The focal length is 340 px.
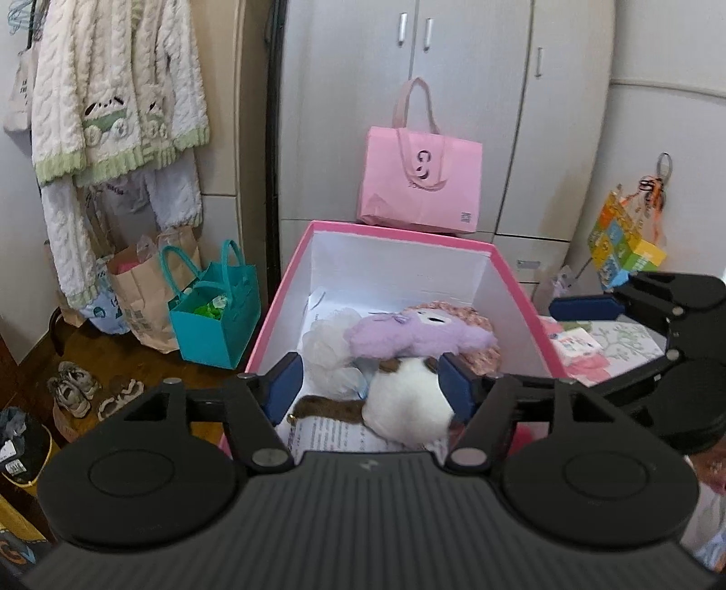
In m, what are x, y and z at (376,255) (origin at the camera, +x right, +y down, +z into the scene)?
(0.011, -0.028, 0.371)

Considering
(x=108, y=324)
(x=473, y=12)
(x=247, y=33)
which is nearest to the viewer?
(x=473, y=12)

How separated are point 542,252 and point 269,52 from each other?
3.962ft

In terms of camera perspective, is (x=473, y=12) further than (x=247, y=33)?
No

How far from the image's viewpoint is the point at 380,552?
0.037 meters

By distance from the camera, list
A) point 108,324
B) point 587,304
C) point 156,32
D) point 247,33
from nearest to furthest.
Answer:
point 587,304 → point 156,32 → point 247,33 → point 108,324

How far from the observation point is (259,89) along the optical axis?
1.009 metres

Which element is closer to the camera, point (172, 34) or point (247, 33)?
point (172, 34)

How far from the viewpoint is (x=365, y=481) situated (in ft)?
0.165

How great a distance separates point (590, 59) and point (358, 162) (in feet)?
2.861

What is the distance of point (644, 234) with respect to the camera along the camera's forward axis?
2.184ft

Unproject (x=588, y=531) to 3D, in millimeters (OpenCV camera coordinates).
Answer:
(36, 41, 34)

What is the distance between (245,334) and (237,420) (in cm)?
97.1

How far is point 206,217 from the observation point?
3.649 feet

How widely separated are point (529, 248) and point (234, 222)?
3.474ft

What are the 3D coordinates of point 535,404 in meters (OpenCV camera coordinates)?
(0.049, 0.036, 0.086)

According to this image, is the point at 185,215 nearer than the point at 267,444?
No

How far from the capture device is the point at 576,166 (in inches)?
37.72

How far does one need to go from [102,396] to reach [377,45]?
1.412 m

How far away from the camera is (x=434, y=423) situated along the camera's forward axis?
22.4 cm

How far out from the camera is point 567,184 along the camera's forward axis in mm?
993

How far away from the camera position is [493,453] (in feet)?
0.197

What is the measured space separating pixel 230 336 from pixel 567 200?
1.175 meters
